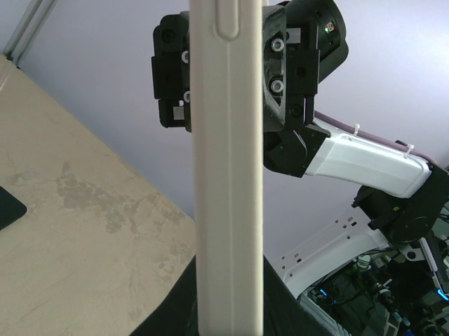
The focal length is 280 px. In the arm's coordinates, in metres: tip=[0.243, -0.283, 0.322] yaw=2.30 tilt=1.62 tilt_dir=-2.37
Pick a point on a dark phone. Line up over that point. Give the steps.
Dark phone: pixel (12, 209)
Where the gripper would land: below the image
Error right in the image ≈ -0.144 m
Error up in the image ≈ 0.255 m
Image right, in the arm's axes = (cos(yaw), sin(yaw)) = (cos(2.30), sin(2.30)) = (-0.666, 0.746)
Image up, in the arm's axes = (-sin(yaw), cos(yaw)) = (-0.746, -0.666)
Move = error right × image right + error up × image up = -0.144 × (-0.666, 0.746) + 0.255 × (-0.746, -0.666) = (-0.094, -0.277) m
Target = tip + move = (0.243, -0.283) + (-0.094, -0.277) = (0.149, -0.560) m
Length of the move = √((-0.094)² + (-0.277)²) = 0.293 m
Already lined up (within 0.02 m)? 0.293 ≥ 0.02, so no
